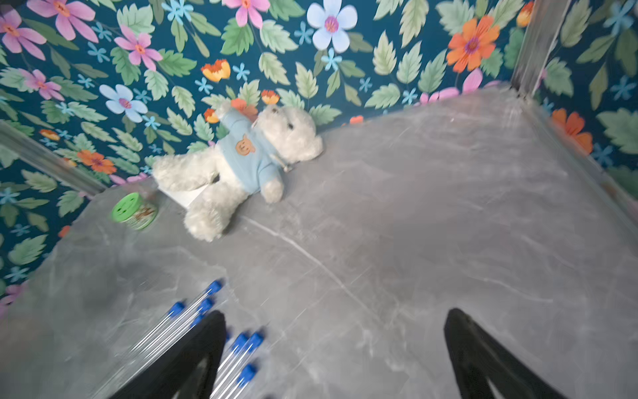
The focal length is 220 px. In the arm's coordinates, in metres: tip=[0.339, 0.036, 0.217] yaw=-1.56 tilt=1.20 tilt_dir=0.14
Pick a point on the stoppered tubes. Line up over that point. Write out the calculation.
Stoppered tubes: pixel (162, 326)
Spot straight below the gripper: (390, 371)
Offset right in the image ~ -0.348 m
Offset up in the image ~ 0.060 m
Image right, in the arm's axes = (cos(yaw), sin(yaw)) = (cos(-1.56), sin(-1.56)) = (0.011, -1.000)
Image up, in the arm's axes = (-sin(yaw), cos(yaw)) = (1.000, 0.011)
Move = offset right * image right + offset up * image up = -0.348 * (0.011, -1.000) + 0.060 * (1.000, 0.011) = (0.056, 0.349) m
New position = tip + move = (0.339, 0.036) + (0.056, 0.349) = (0.395, 0.385) m
Length of the move = sqrt(0.056**2 + 0.349**2) = 0.353 m
Lined up before the move (within 0.02 m)? 0.353 >= 0.02, so no
